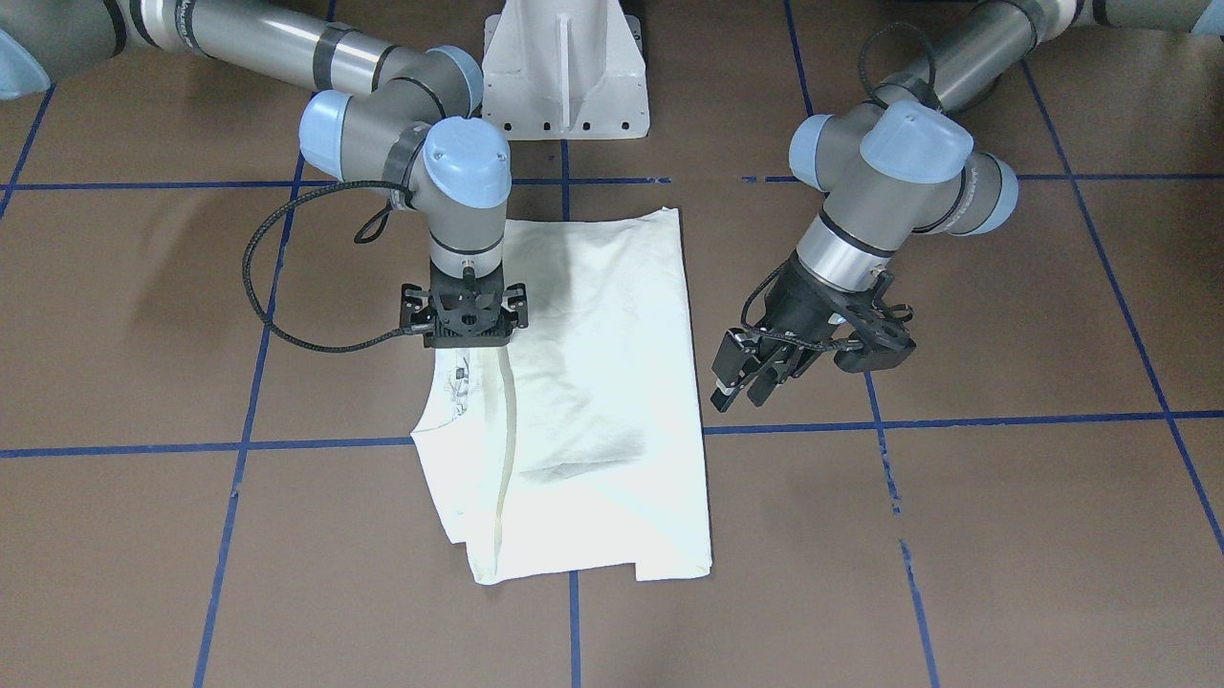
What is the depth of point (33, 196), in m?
0.94
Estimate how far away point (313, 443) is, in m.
0.81
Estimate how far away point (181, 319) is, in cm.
87.6
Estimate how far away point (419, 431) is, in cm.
82.0
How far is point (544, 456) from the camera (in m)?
0.81
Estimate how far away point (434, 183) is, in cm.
58.6
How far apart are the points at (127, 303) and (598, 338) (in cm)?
63.1
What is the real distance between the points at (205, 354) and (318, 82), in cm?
44.2
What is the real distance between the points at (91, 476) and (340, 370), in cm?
30.3
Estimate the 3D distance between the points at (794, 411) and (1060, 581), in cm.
36.1
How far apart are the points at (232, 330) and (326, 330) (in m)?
0.12
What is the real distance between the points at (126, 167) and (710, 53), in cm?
92.5
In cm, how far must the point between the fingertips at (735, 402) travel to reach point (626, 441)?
16.7
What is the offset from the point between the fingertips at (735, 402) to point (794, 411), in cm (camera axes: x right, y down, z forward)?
10.2, 2.3, 14.4
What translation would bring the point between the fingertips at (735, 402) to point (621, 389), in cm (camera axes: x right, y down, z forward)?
-12.3, -0.6, 13.7
